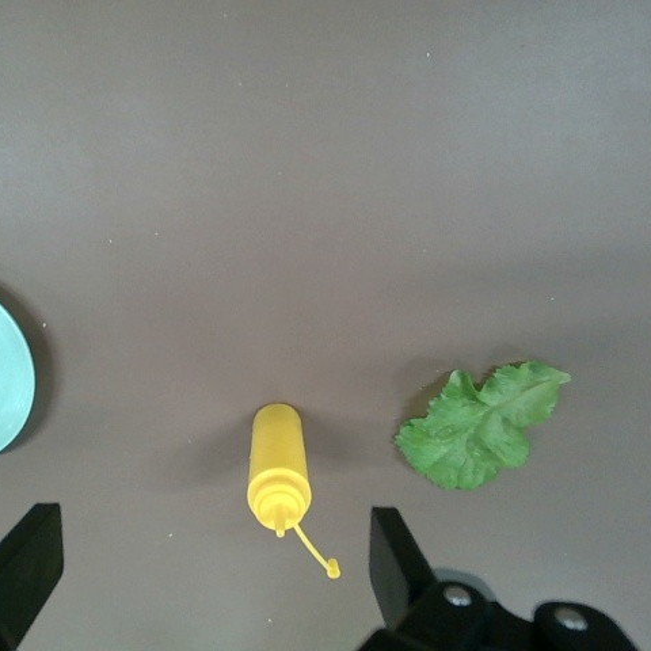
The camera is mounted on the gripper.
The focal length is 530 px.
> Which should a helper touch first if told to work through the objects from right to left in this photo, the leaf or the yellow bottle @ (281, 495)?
the leaf
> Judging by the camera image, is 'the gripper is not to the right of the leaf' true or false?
true
